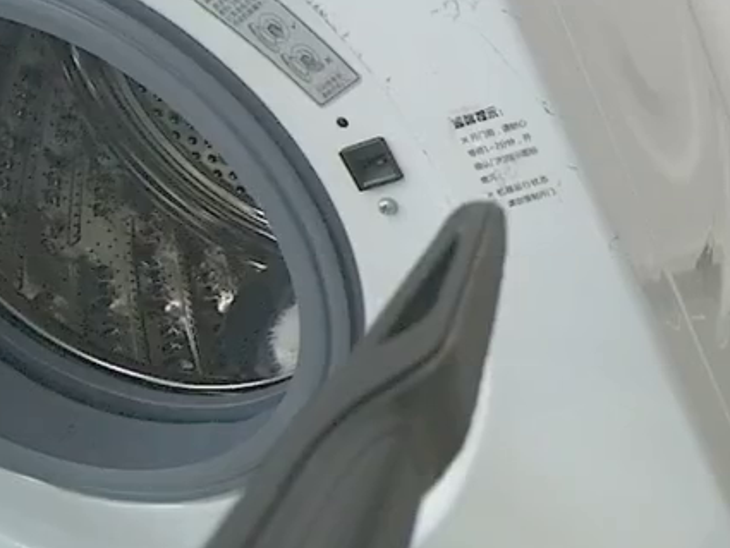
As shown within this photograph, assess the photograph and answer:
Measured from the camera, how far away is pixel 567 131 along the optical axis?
13.08 inches

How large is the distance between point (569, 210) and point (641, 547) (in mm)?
211

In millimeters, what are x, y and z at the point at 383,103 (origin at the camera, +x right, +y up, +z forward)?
(7, 74, 375)

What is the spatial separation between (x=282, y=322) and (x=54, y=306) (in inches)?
6.76

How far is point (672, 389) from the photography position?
1.257 ft

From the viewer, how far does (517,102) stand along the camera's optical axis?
33.0cm

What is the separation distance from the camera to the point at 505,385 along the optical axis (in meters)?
0.415

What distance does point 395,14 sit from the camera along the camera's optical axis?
1.079 feet

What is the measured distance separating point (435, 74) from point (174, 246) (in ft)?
1.429

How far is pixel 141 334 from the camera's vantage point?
0.704 metres

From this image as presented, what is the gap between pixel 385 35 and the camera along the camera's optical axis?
335 millimetres

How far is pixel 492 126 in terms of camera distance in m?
0.340

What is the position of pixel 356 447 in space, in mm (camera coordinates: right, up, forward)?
(0, -15, 79)

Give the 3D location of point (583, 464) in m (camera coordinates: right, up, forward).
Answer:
(0.107, -0.098, 0.428)

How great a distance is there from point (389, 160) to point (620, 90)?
129 millimetres

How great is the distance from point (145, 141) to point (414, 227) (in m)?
0.375

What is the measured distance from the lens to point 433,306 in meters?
0.096

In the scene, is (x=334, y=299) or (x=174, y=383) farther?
(x=174, y=383)

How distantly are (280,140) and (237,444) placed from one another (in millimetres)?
205
